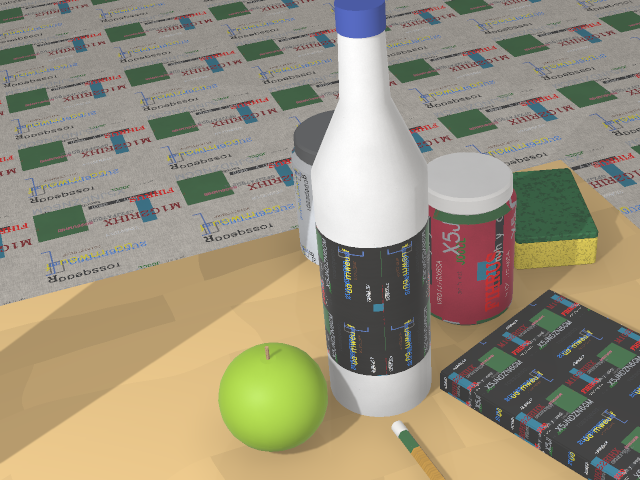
Who's farther from the camera here, the sponge at (552, 221) or the bottle at (372, 230)? The sponge
Please estimate how far the jar at (470, 237) lies from the sponge at (552, 221). 0.138 metres
What distance separates the point at (127, 195) from the camera? 2.307 metres
Please tell me the depth of the jar at (470, 237) as seen from the camera. 0.761 metres
